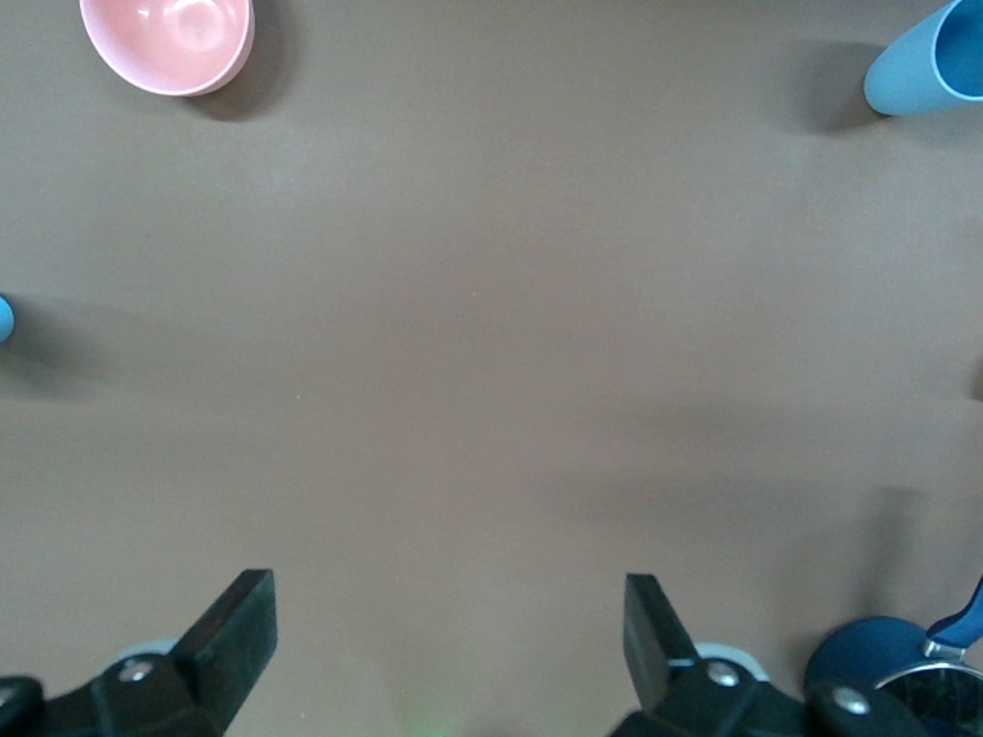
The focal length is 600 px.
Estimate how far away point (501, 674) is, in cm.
65.8
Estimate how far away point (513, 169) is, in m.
0.549
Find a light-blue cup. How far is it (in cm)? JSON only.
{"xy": [930, 72], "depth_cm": 44.8}
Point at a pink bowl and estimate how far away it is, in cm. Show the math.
Location: (172, 46)
Opposite edges: (95, 48), (251, 48)
Apparent size = 251 - 95 = 156 px
Physical size ~ 12.3 cm
Distance = focal length * physical size / apparent size = 600 * 12.3 / 156 = 47.3 cm
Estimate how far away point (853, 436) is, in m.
0.599
